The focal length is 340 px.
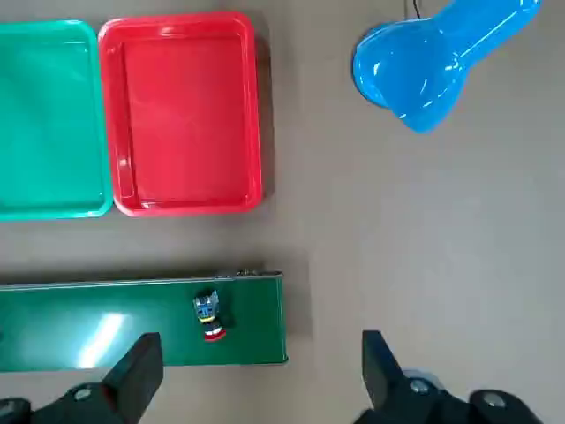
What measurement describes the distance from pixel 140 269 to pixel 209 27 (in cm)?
44.8

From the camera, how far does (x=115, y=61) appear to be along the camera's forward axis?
1.909 feet

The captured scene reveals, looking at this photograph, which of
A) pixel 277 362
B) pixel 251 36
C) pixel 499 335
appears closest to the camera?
pixel 251 36

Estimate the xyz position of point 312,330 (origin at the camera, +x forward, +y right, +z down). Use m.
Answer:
(0.648, 0.054, 0.222)

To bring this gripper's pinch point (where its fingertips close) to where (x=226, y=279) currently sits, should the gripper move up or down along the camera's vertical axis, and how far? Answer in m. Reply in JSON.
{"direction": "down", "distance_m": 0.056}

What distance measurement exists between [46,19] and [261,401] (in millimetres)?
803

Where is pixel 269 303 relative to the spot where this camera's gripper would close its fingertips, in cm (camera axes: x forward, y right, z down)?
(42.1, -1.5, 9.7)

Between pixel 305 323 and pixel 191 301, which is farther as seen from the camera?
pixel 305 323

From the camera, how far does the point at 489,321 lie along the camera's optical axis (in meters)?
0.633

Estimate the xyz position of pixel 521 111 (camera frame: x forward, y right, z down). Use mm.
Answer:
(586, 410, -176)

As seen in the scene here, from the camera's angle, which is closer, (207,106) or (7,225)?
(207,106)

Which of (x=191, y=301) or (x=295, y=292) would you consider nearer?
(x=191, y=301)

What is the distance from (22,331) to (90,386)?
2.180 feet

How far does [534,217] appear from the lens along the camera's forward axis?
607 mm

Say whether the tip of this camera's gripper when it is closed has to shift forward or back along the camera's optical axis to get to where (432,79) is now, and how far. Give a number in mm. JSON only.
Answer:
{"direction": "forward", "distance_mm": 143}

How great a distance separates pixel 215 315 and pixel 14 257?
0.422 meters

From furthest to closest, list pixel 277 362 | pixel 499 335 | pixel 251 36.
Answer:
pixel 499 335 → pixel 277 362 → pixel 251 36

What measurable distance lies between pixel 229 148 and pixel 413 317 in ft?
1.509

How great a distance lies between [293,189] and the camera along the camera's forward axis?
61.6cm

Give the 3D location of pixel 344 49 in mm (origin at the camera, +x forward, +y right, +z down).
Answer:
(583, 104, -282)

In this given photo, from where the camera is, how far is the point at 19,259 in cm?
65.1

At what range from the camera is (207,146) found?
60.9 cm

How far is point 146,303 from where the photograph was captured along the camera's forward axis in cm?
58.7

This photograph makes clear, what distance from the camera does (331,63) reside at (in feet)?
1.926

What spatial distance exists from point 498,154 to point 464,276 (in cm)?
22.7

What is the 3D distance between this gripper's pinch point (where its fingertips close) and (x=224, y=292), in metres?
0.439

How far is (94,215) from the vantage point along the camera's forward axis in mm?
605
